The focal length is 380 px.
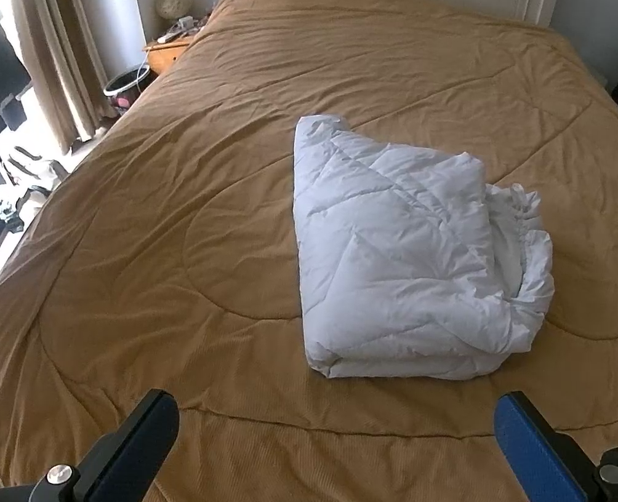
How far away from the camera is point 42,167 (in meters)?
1.33

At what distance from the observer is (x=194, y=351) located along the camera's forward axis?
433 millimetres

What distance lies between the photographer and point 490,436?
1.159 ft

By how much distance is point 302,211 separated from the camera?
49.9 cm

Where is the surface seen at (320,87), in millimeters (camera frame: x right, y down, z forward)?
(22, -399, 862)

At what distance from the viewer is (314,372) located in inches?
16.46

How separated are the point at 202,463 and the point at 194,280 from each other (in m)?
0.25

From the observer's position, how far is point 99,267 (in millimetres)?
525

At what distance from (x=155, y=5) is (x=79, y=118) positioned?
712 millimetres

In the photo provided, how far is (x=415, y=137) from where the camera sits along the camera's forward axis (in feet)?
2.36

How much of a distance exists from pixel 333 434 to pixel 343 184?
0.30 meters

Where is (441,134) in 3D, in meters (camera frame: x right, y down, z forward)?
(0.266, -0.244, 0.723)

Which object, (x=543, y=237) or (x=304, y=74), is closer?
(x=543, y=237)

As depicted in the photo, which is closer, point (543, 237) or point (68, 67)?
point (543, 237)

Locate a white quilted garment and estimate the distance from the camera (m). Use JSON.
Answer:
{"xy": [406, 251], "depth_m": 0.397}

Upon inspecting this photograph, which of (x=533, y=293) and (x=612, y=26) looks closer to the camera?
(x=533, y=293)

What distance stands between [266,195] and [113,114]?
1691 millimetres

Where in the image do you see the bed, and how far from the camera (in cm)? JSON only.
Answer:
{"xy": [111, 264], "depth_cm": 52.9}

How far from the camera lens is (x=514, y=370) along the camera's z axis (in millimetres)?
404
